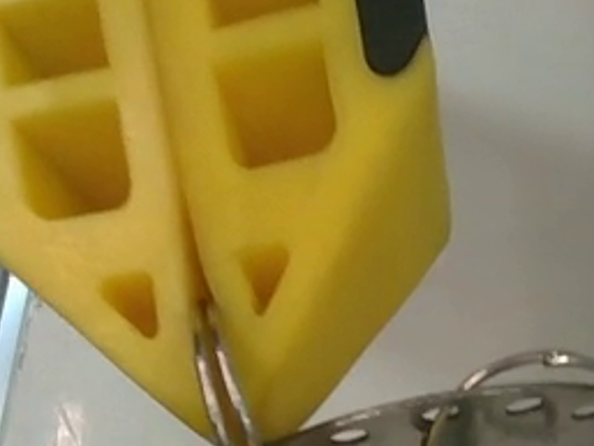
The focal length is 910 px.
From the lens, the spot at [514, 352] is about 13.2 inches away.
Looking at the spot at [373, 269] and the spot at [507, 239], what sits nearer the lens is the spot at [373, 269].
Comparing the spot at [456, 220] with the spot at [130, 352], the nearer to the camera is the spot at [130, 352].
